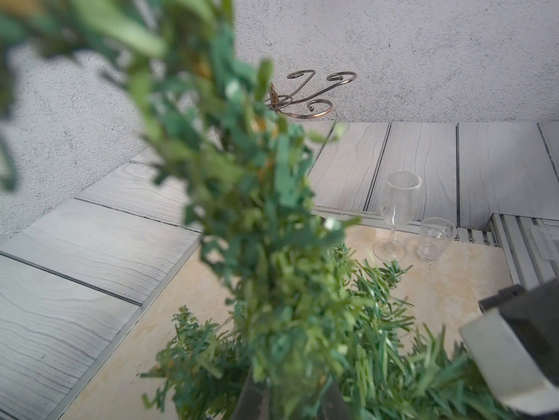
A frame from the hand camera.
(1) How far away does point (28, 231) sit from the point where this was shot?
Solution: ~374 mm
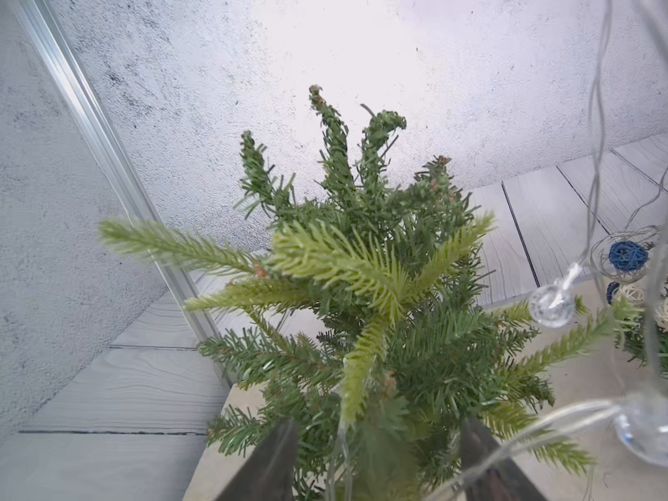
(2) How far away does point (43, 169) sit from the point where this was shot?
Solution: ~442 mm
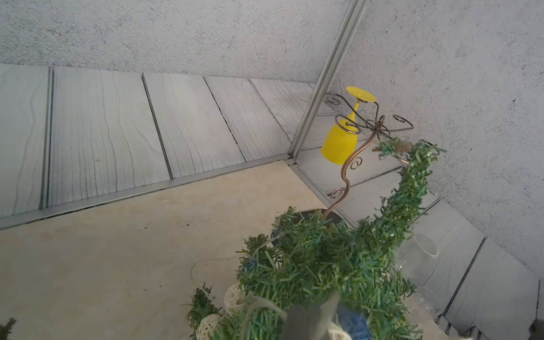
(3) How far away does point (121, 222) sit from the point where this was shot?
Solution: ~540 mm
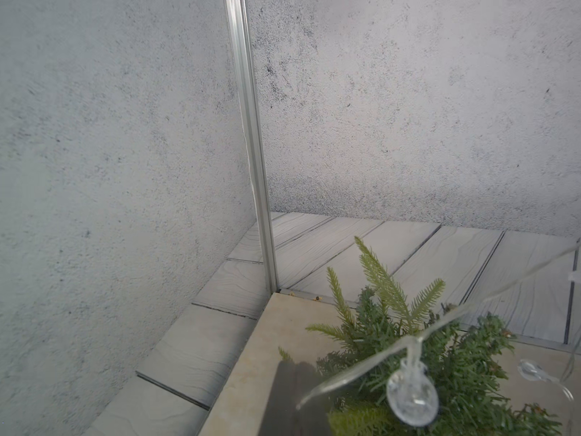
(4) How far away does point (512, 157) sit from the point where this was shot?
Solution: ~468 mm
